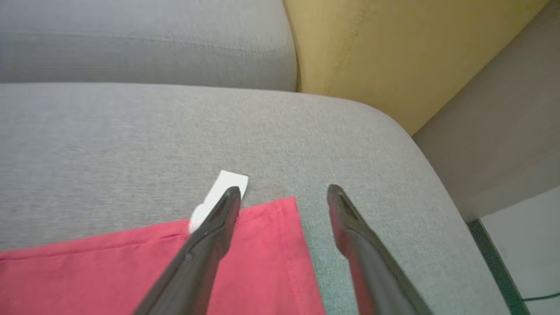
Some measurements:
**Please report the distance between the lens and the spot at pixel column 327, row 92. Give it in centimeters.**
40.2

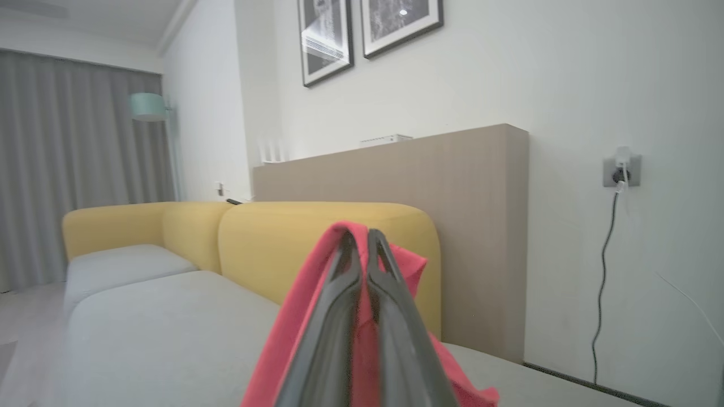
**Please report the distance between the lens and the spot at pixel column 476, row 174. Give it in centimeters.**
81.8

